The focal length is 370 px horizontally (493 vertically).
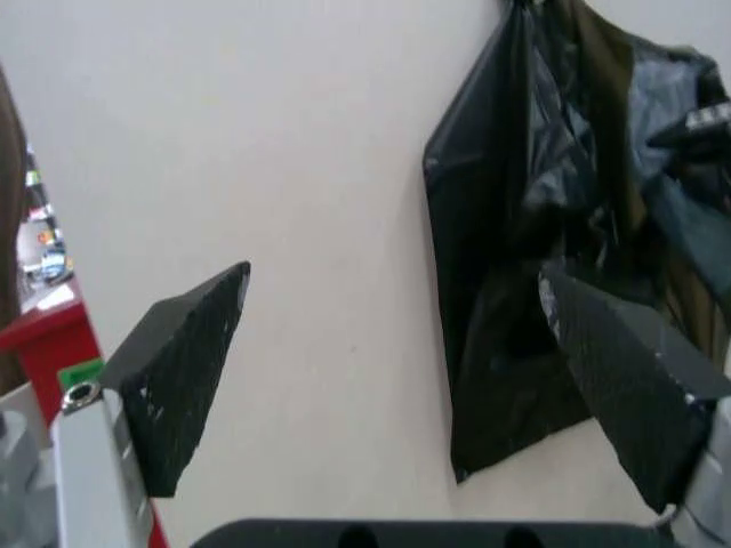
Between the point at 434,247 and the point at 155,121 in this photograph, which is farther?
the point at 434,247

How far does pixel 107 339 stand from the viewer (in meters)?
0.394

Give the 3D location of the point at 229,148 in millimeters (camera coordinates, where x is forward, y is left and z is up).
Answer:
(386, 142, 97)

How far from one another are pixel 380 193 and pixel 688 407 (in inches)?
14.77

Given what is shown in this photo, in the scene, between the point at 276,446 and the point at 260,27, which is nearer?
the point at 260,27

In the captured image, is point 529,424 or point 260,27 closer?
point 260,27

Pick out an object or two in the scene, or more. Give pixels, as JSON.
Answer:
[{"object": "garbage bag", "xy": [537, 251]}]

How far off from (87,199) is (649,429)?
0.448 meters

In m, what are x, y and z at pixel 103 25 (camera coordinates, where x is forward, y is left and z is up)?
(0.338, 0.242, 0.170)

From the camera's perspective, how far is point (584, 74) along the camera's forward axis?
413mm

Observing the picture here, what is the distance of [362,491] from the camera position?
515 mm

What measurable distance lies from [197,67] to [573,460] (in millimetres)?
686

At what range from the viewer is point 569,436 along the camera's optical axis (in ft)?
1.939

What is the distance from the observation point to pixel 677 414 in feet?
0.254

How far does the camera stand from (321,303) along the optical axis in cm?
44.5

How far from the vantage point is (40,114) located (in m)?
0.340

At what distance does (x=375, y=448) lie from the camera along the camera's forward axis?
50.6cm

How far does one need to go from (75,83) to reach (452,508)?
61.3 cm
